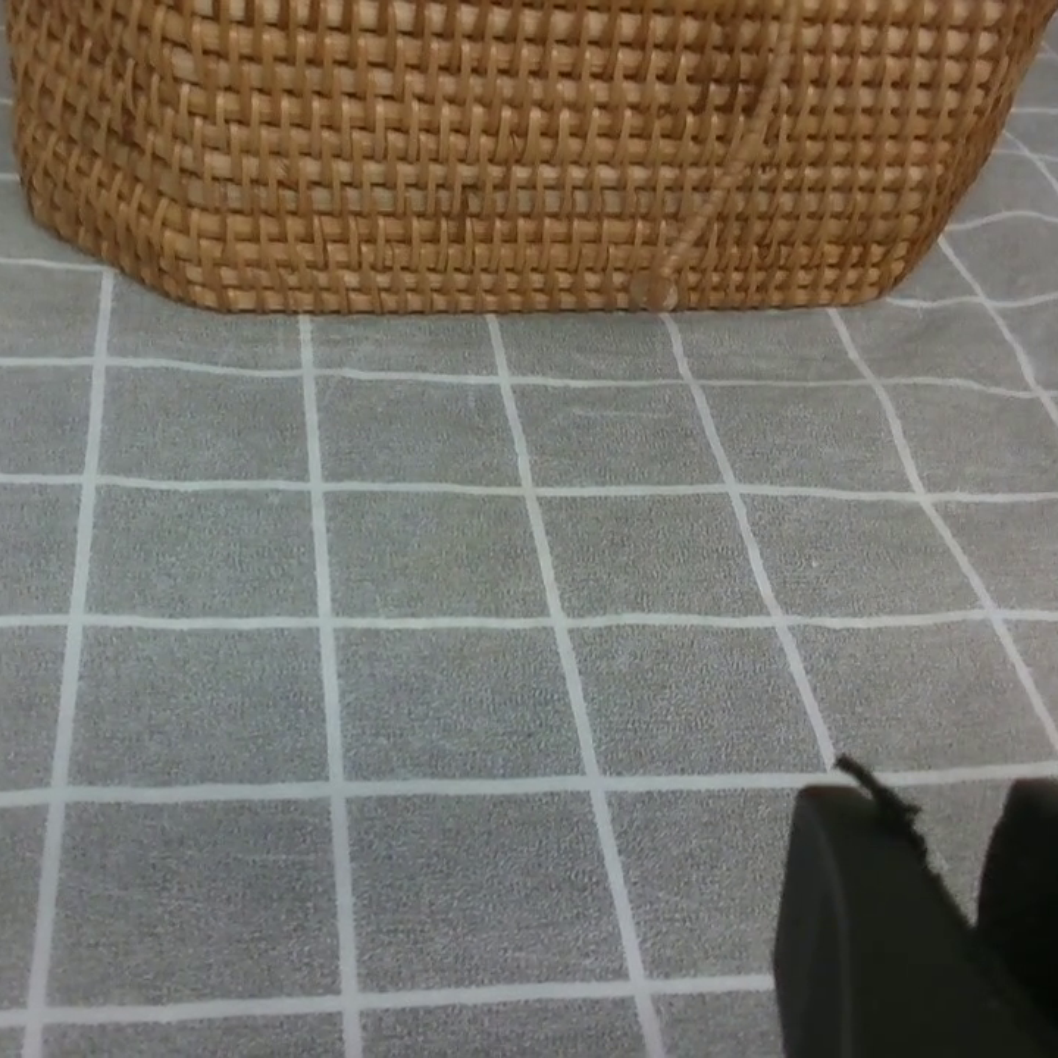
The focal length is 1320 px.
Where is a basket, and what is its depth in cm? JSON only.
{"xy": [306, 156], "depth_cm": 30.7}
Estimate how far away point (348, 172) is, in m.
0.31
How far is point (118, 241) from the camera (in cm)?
33.0
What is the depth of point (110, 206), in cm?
32.3
